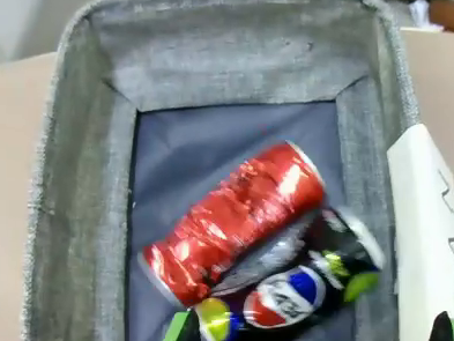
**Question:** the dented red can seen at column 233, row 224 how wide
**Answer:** 0.045 meters

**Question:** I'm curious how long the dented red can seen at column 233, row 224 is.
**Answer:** 0.122 meters

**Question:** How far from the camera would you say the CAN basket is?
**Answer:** 0.267 meters

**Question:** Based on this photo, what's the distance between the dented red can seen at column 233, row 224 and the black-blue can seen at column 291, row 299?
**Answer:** 0.058 meters

